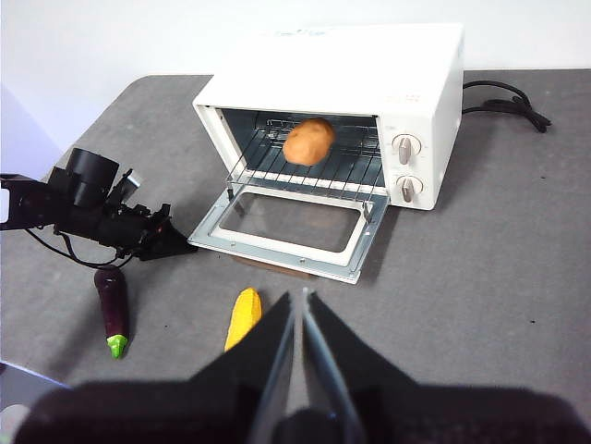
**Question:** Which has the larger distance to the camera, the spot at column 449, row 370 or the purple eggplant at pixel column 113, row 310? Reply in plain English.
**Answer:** the purple eggplant at pixel column 113, row 310

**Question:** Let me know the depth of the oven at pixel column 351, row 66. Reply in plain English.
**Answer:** It's 0.593 meters away.

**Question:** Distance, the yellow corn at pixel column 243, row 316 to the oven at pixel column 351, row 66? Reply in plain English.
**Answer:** Roughly 0.384 meters in a straight line.

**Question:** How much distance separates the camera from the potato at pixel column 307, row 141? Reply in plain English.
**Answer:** About 0.612 meters.

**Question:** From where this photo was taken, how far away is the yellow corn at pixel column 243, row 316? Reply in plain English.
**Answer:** About 0.573 meters.

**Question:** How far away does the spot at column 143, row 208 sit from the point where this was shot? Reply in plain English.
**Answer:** Roughly 0.662 meters.

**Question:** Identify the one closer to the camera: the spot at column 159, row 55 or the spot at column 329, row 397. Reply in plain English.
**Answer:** The spot at column 329, row 397, it seems.

